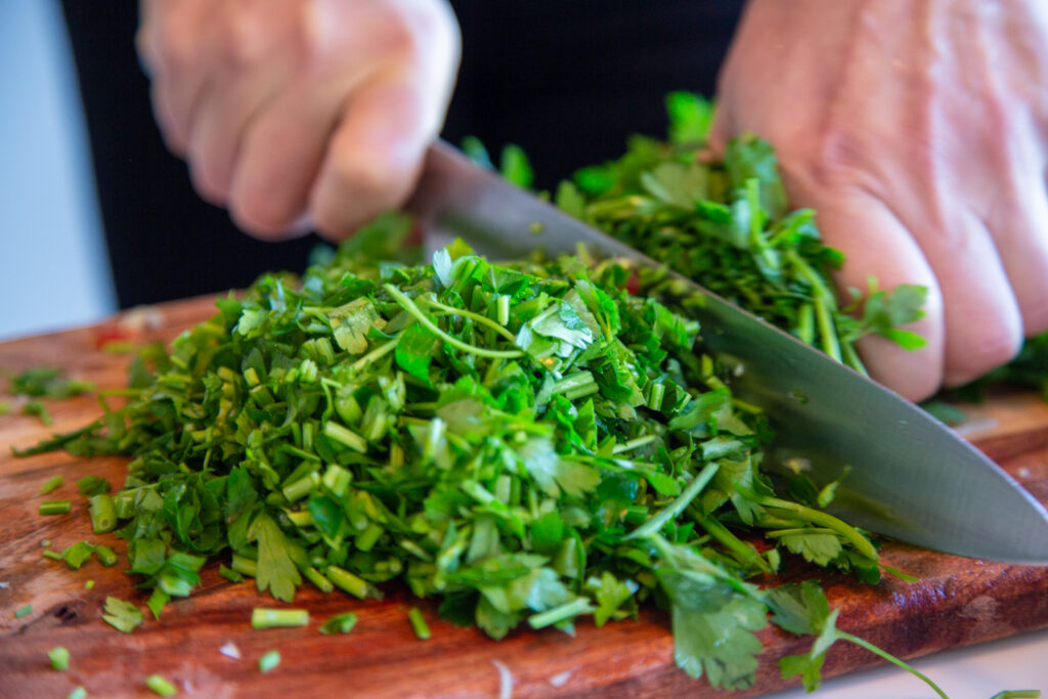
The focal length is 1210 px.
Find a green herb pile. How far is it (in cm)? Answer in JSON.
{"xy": [728, 230], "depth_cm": 25.8}
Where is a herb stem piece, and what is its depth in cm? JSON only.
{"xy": [443, 335], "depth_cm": 21.2}
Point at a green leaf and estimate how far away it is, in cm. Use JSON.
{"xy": [274, 561], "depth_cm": 21.4}
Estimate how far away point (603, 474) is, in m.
0.210
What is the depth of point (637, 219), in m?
0.282
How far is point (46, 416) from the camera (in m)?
0.289
